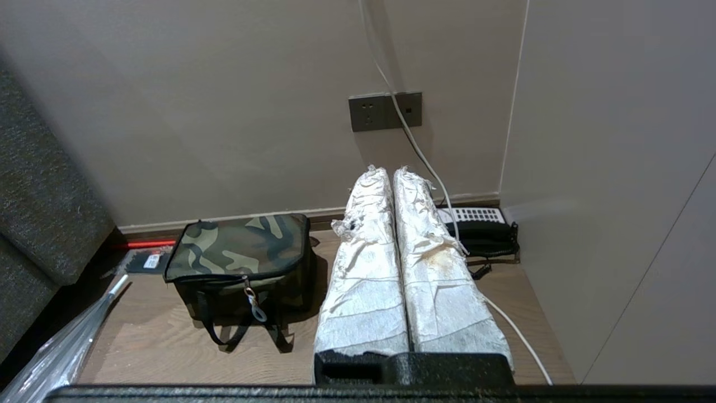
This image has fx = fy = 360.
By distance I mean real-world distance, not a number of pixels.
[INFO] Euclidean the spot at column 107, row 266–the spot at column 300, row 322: 65.4 cm
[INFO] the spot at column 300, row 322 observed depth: 86.7 cm
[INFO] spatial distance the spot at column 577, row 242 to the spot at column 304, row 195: 68.5 cm
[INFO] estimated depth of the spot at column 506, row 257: 94.3 cm
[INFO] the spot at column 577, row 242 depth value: 65.0 cm
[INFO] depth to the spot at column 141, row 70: 81.1 cm
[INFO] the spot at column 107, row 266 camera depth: 107.4 cm
